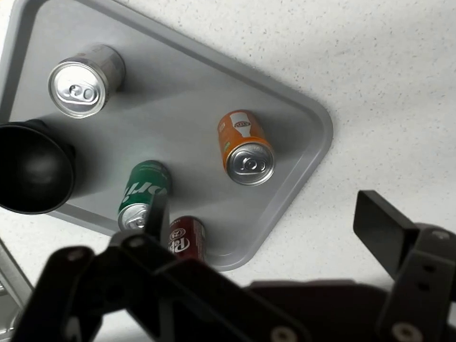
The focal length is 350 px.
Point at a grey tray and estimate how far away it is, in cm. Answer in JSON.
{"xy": [188, 84], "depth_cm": 43.3}
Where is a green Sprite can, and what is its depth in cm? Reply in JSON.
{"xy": [148, 183], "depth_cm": 42.1}
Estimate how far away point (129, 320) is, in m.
0.63
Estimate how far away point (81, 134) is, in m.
0.46
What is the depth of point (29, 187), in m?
0.47
